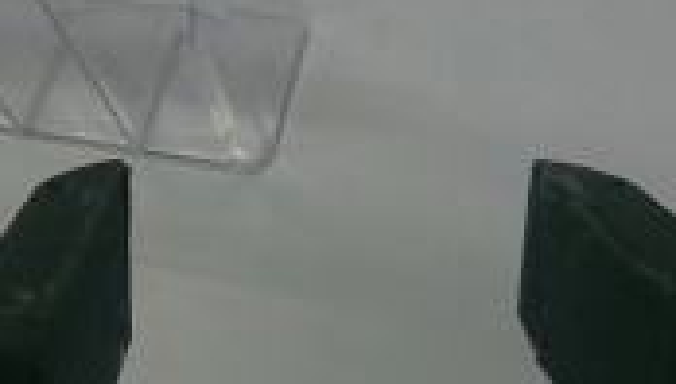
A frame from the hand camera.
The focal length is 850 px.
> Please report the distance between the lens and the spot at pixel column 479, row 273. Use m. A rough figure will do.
0.24 meters
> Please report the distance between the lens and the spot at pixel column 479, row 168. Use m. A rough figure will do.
0.25 meters
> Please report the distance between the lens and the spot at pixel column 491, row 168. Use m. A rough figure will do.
0.25 meters
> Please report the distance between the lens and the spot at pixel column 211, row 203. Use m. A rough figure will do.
0.25 meters
